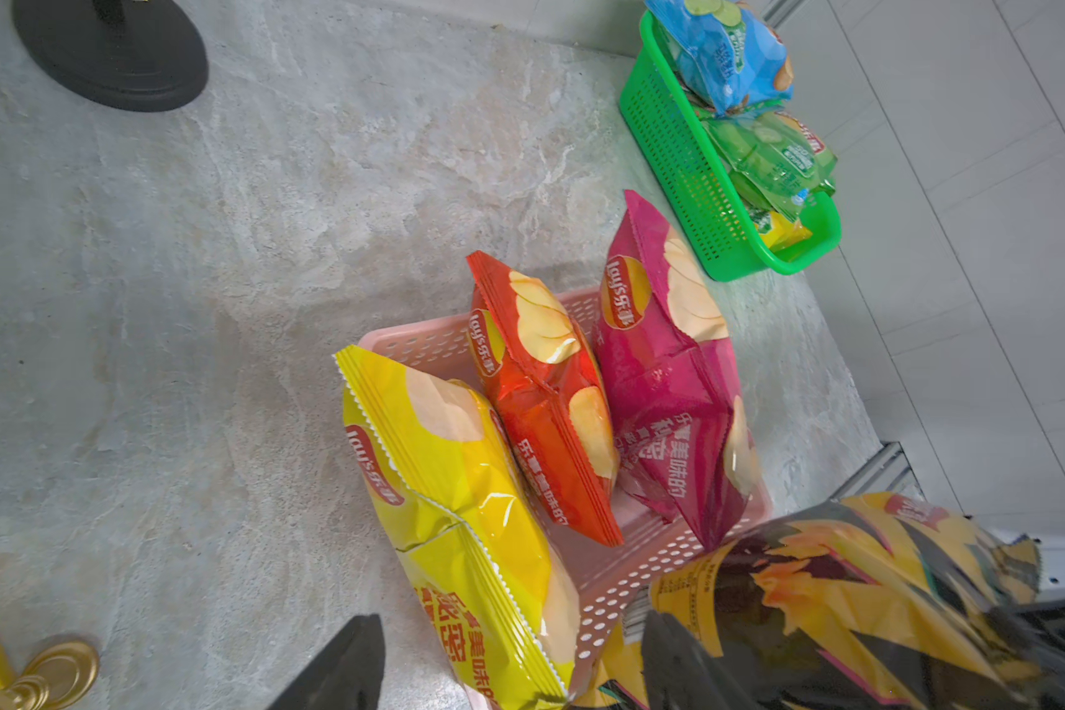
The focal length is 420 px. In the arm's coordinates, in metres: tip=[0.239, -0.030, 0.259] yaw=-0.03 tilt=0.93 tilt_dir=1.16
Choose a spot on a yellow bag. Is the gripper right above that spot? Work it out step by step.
Yellow bag: at (485, 570)
Going straight down, the gripper lands at: (361, 584)
Gap right in the image: about 0.023 m
Gap up in the image: about 0.011 m
Image right, in the arm's axes = (cos(yaw), sin(yaw)) = (cos(-0.03), sin(-0.03)) = (1.000, -0.030)
Image up, in the arm's axes = (-sin(yaw), cos(yaw)) = (0.030, 1.000)
Move = gap right * image right + gap up * image up = 0.023 * (1.000, -0.030) + 0.011 * (0.030, 1.000) = (0.023, 0.010) m
Target = tip + move = (0.239, -0.030) + (0.023, 0.010) = (0.262, -0.020) m
Distance to move = sqrt(0.023^2 + 0.010^2) = 0.025 m
Lined up (within 0.02 m)? 0.025 >= 0.02, so no
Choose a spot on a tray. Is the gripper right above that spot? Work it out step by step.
Tray: at (427, 345)
Going straight down, the gripper lands at: (361, 584)
Gap right in the image: about 0.016 m
Gap up in the image: about 0.152 m
Image right, in the arm's axes = (cos(yaw), sin(yaw)) = (cos(-0.03), sin(-0.03)) = (1.000, -0.030)
Image up, in the arm's axes = (-sin(yaw), cos(yaw)) = (0.030, 1.000)
Move = gap right * image right + gap up * image up = 0.016 * (1.000, -0.030) + 0.152 * (0.030, 1.000) = (0.021, 0.152) m
Target = tip + move = (0.239, -0.030) + (0.021, 0.152) = (0.260, 0.122) m
Distance to move = sqrt(0.021^2 + 0.152^2) = 0.153 m
Lined up (within 0.02 m)? 0.153 >= 0.02, so no
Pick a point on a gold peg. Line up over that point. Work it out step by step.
Gold peg: at (58, 676)
Going straight down, the gripper lands at: (361, 584)
Gap right in the image: about -0.149 m
Gap up in the image: about -0.037 m
Image right, in the arm's axes = (cos(yaw), sin(yaw)) = (cos(-0.03), sin(-0.03)) = (1.000, -0.030)
Image up, in the arm's axes = (-sin(yaw), cos(yaw)) = (0.030, 1.000)
Move = gap right * image right + gap up * image up = -0.149 * (1.000, -0.030) + (-0.037) * (0.030, 1.000) = (-0.150, -0.033) m
Target = tip + move = (0.239, -0.030) + (-0.150, -0.033) = (0.089, -0.063) m
Distance to move = sqrt((-0.150)^2 + (-0.033)^2) = 0.154 m
Lined up before moving (within 0.02 m)? 0.154 >= 0.02, so no
